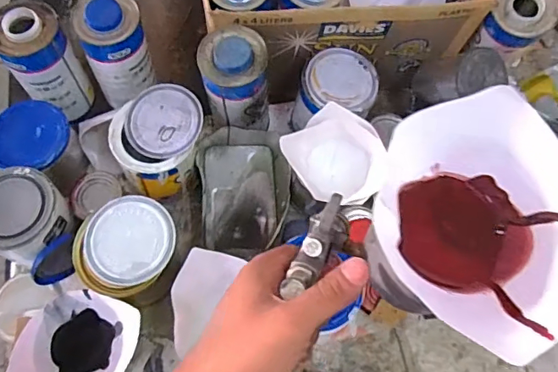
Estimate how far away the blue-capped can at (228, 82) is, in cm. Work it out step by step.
Edges: (232, 25), (232, 126)
Actual size ≈ 13.7 cm
Size in pixels = 126 - 25 = 101 px
Focal length ≈ 490 px
Depth = focal length * actual size / size in pixels = 490 * 13.7 / 101 = 66.5 cm
